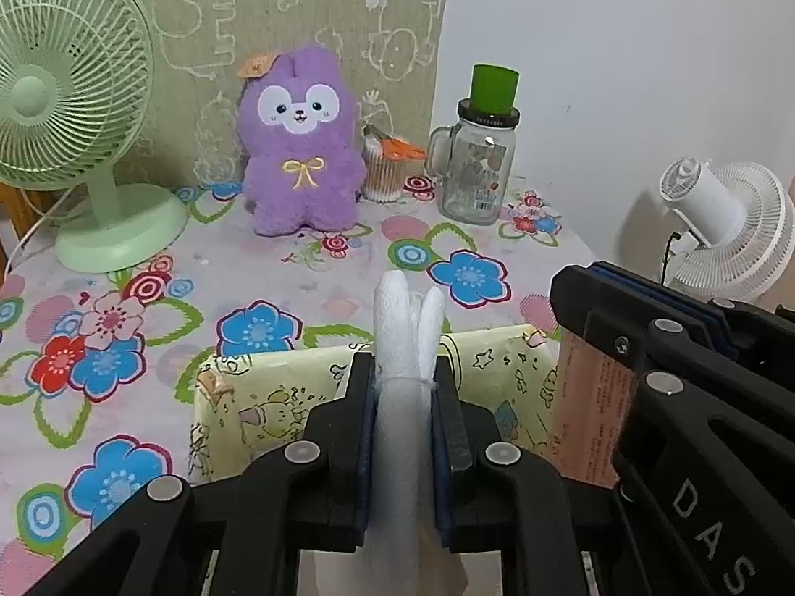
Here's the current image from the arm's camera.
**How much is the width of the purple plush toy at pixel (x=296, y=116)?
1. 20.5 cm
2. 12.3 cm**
2

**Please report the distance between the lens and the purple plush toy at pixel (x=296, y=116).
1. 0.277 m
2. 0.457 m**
2

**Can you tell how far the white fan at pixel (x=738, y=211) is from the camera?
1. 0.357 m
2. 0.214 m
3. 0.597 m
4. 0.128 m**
3

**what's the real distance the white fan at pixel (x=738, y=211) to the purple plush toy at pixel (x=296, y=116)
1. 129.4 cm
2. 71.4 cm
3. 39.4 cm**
2

